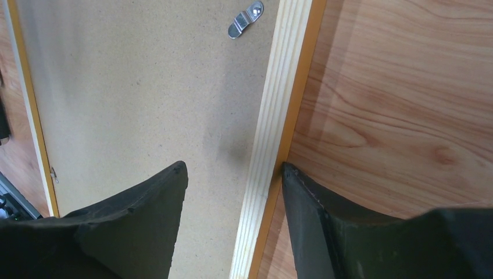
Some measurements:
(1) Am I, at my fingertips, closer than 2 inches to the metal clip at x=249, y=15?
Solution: No.
